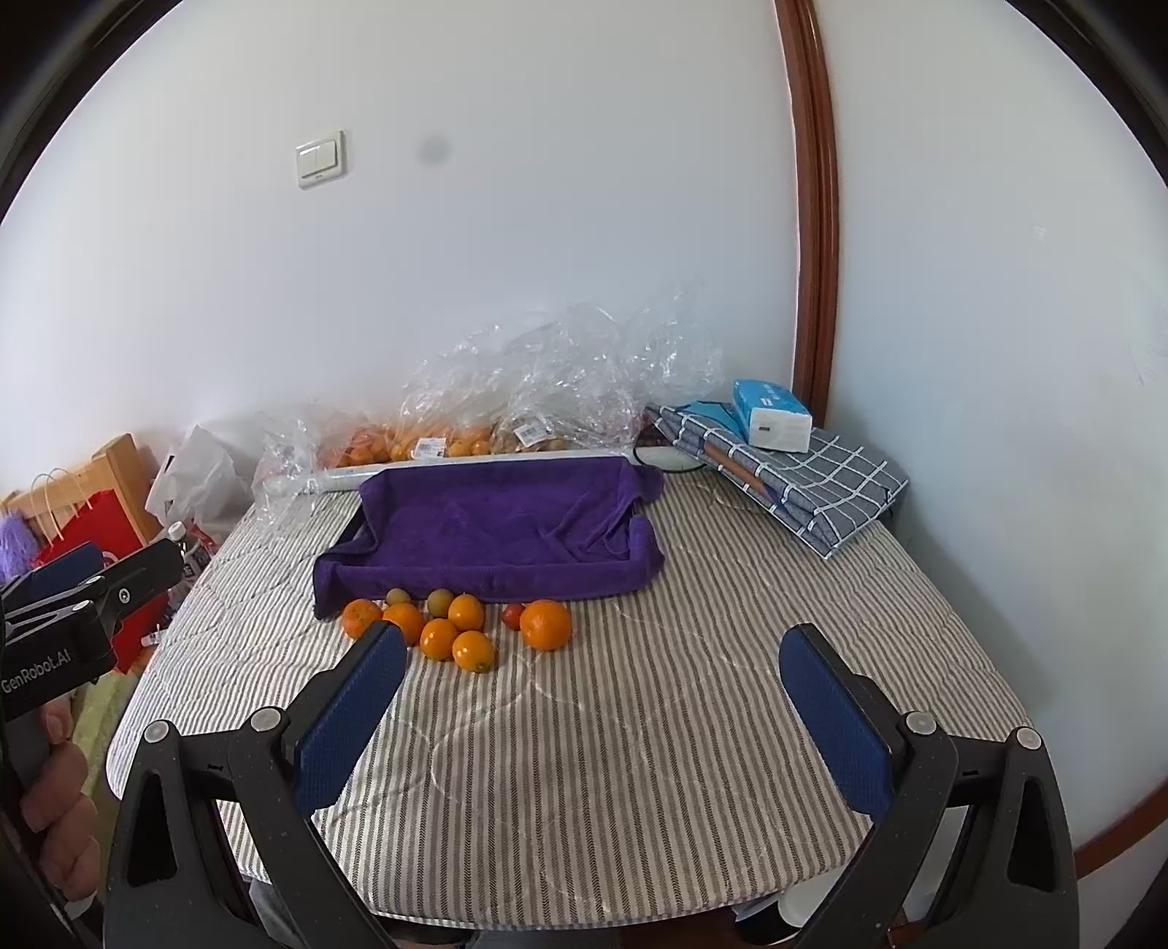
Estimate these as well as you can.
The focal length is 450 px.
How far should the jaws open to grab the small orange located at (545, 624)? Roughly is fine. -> Approximately 0.04 m.
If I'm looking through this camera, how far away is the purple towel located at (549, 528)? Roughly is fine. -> Estimated at 0.48 m.
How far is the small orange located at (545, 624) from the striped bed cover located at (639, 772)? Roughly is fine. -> Estimated: 0.14 m.
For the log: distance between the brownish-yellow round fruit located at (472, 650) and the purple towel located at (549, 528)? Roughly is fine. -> My estimate is 0.18 m.
